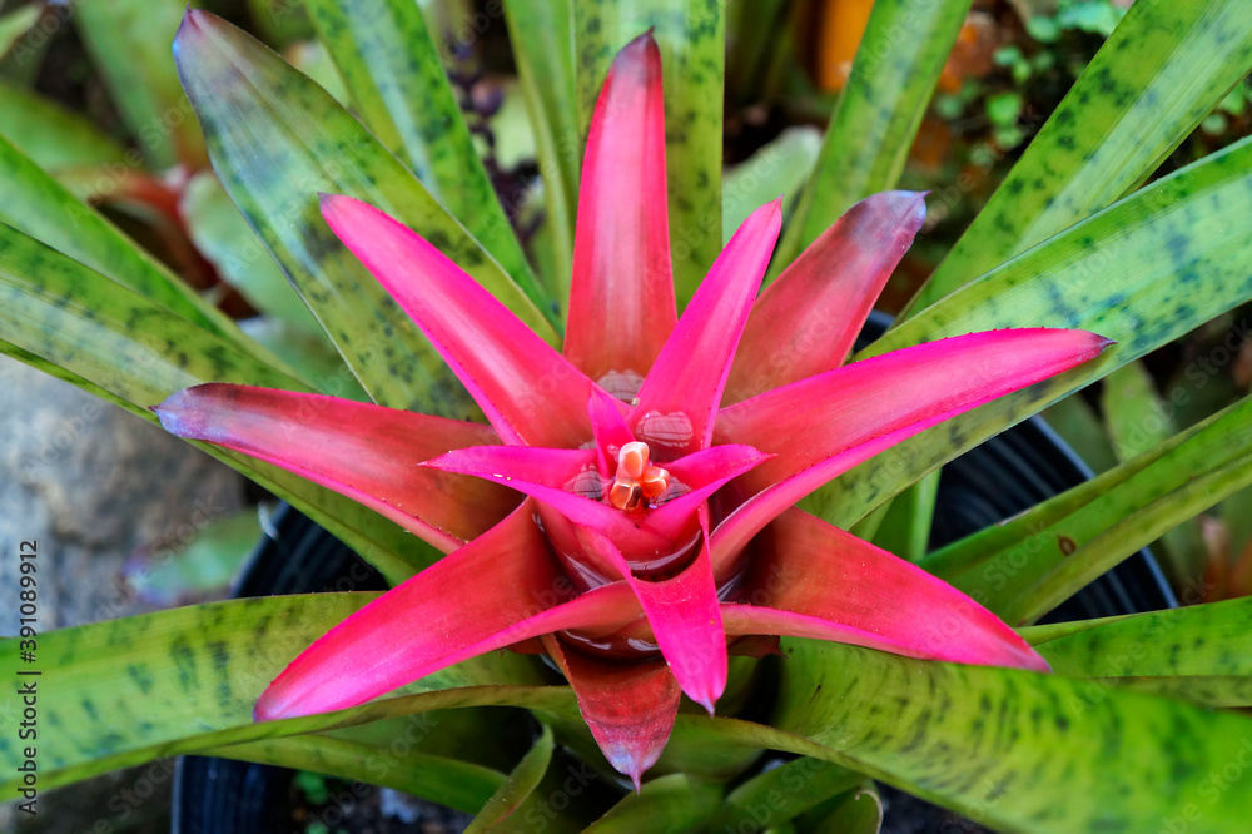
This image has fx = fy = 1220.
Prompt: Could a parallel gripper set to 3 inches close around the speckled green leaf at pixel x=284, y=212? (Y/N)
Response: Y

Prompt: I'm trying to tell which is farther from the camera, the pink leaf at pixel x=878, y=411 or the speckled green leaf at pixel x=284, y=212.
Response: the speckled green leaf

